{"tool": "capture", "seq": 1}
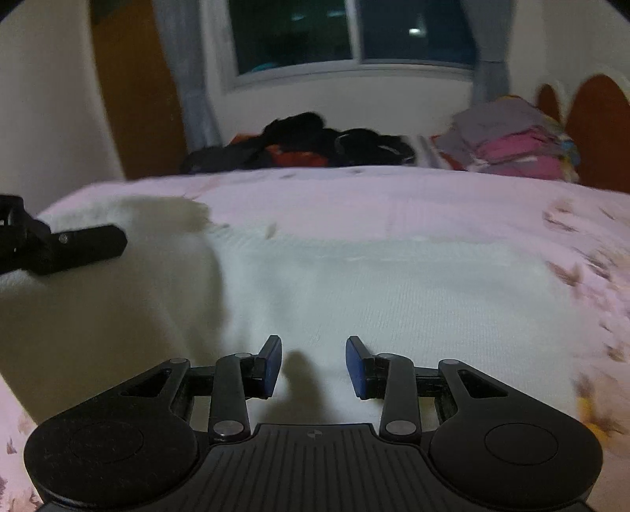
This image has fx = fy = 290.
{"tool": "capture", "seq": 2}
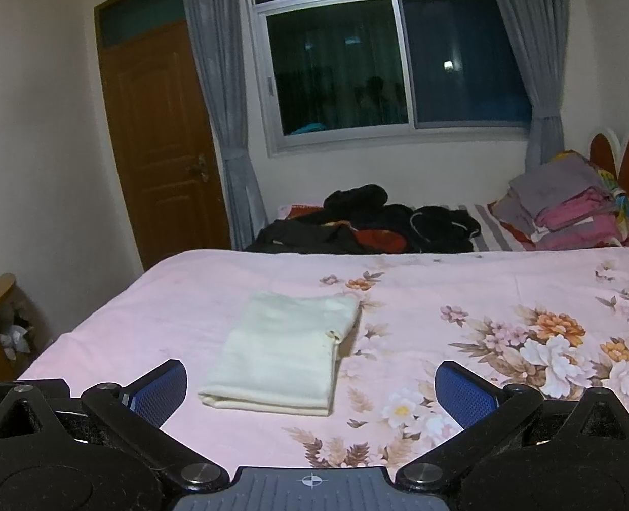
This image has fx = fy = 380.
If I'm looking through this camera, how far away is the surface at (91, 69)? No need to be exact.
Estimated at 2.27 m.
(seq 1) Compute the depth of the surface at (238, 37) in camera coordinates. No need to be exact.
About 1.45 m from the camera.
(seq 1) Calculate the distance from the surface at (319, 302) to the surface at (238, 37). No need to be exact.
Best guess: 2.07 m.
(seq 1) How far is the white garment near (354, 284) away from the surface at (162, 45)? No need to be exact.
I'd say 2.33 m.
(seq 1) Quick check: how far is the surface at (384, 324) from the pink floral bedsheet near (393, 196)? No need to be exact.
Roughly 0.20 m in a straight line.
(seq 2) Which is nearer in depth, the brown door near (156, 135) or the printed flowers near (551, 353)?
The printed flowers are the nearer one.
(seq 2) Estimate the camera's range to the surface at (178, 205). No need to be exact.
That's 2.57 m.
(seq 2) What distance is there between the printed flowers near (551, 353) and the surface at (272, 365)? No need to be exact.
Somewhere around 0.43 m.
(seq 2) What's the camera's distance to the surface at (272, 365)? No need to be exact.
Somewhere near 0.52 m.
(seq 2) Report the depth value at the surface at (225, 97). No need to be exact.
It's 2.09 m away.
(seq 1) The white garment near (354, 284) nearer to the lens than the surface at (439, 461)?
no
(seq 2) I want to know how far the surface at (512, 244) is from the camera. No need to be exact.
Somewhere near 1.54 m.
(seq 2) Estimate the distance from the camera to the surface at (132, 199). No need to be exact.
Its depth is about 2.64 m.
